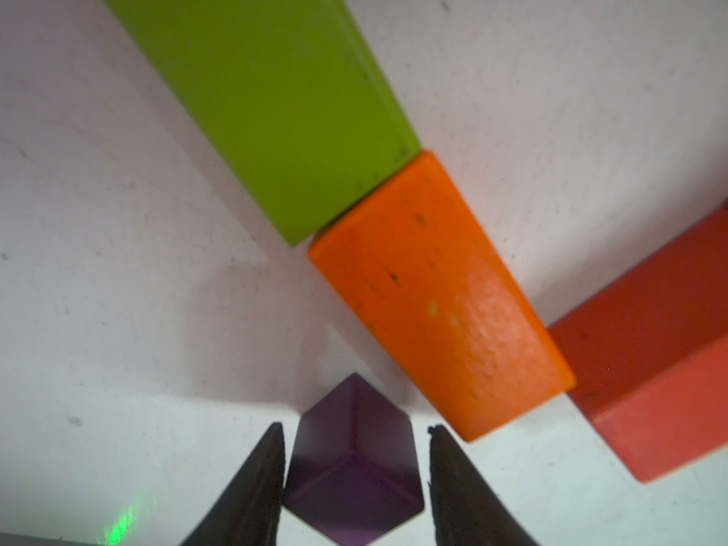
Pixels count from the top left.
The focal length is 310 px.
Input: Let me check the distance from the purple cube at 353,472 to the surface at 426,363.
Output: 3.6 cm.
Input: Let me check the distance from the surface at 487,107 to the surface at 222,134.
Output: 6.1 cm.
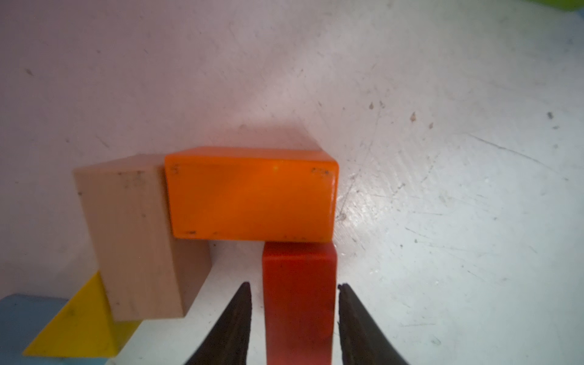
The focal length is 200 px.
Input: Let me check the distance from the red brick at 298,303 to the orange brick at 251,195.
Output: 4.3 cm.
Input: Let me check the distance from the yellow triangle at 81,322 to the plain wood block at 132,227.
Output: 4.9 cm.
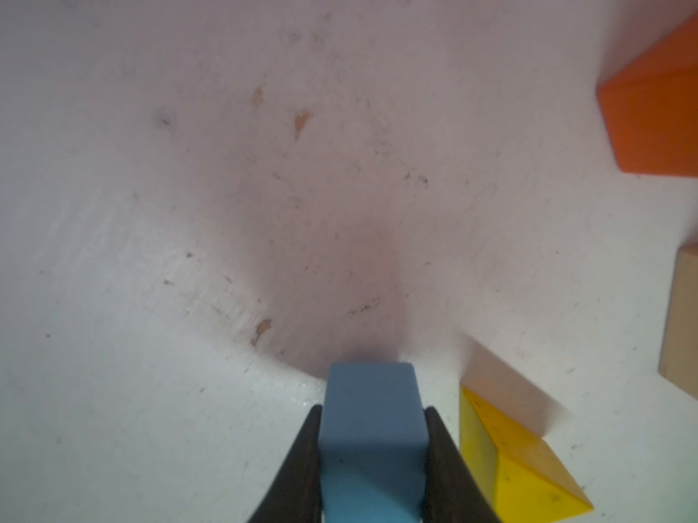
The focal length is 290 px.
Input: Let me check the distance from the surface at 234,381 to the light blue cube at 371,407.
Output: 5.2 cm.
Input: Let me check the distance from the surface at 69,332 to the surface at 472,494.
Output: 11.9 cm.
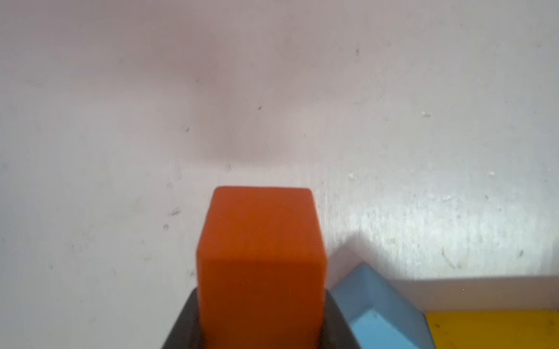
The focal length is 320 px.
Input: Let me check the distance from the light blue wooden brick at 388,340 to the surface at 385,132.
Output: 8.7 cm.
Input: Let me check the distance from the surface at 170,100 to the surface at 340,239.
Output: 11.1 cm.
